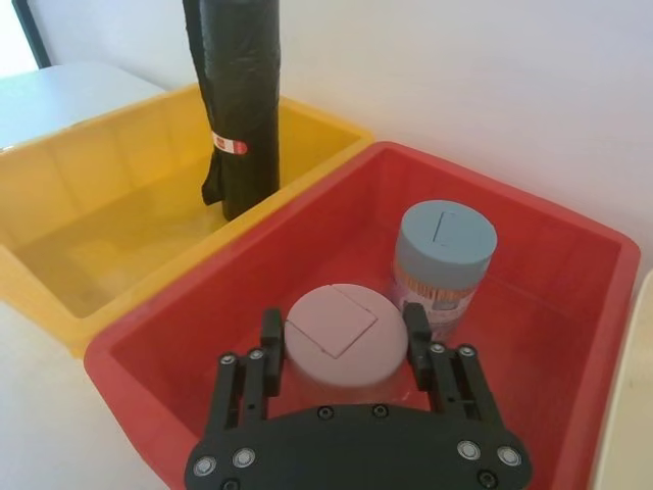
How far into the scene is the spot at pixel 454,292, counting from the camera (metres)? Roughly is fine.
0.20 m or so.

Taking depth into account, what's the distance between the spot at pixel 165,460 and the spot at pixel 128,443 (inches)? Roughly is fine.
It's about 3 in.

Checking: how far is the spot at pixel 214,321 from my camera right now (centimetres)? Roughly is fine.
About 21 cm from the camera.

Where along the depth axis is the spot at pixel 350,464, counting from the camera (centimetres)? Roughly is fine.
10 cm from the camera.

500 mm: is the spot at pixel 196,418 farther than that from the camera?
no

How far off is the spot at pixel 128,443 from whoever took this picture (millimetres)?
201 mm.

